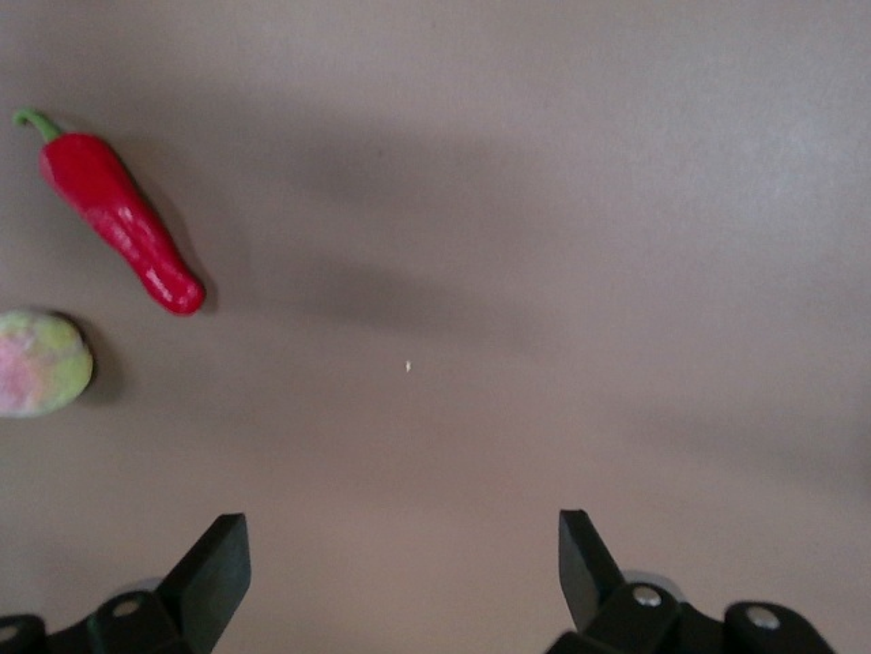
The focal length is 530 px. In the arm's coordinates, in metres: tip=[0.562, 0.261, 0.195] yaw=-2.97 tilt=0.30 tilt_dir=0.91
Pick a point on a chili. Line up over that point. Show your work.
Chili: pixel (121, 220)
Spot straight below the gripper: (484, 329)
Offset right in the image ≈ -0.231 m
Offset up in the image ≈ 0.073 m
Image right, in the arm's axes = (cos(yaw), sin(yaw)) = (cos(-2.97), sin(-2.97)) = (-0.985, -0.171)
Image up, in the arm's axes = (-sin(yaw), cos(yaw)) = (0.171, -0.985)
Move = offset right × image right + offset up × image up = -0.231 × (-0.985, -0.171) + 0.073 × (0.171, -0.985) = (0.240, -0.032) m
New position = tip + move = (0.562, 0.261) + (0.240, -0.032) = (0.802, 0.229) m
Distance to move = √(0.240² + (-0.032)²) = 0.242 m
Lined up to begin with (within 0.02 m)? 0.242 ≥ 0.02, so no
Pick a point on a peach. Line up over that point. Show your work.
Peach: pixel (40, 361)
Spot straight below the gripper: (484, 329)
Offset right in the image ≈ -0.308 m
Offset up in the image ≈ -0.026 m
Image right, in the arm's axes = (cos(yaw), sin(yaw)) = (cos(-2.97), sin(-2.97)) = (-0.985, -0.171)
Image up, in the arm's axes = (-sin(yaw), cos(yaw)) = (0.171, -0.985)
Move = offset right × image right + offset up × image up = -0.308 × (-0.985, -0.171) + (-0.026) × (0.171, -0.985) = (0.299, 0.078) m
New position = tip + move = (0.562, 0.261) + (0.299, 0.078) = (0.861, 0.339) m
Distance to move = √(0.299² + 0.078²) = 0.309 m
Lined up to begin with (within 0.02 m)? 0.309 ≥ 0.02, so no
